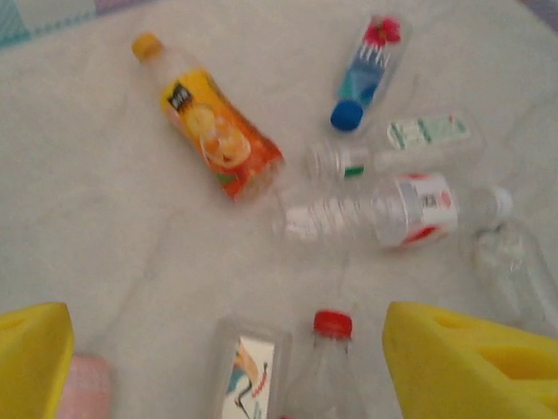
1. Which sideways nudge to the red cap at (x=331, y=323) is the risky one with the orange-capped bottle at (x=245, y=161) nearby, left or right from the camera's view? Format: JSON
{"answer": "left"}
2. Suppose each object is pasted where the other one was. Is the orange-capped bottle at (x=245, y=161) now to the left or right of the red cap at (x=331, y=323)? Format: JSON
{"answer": "right"}
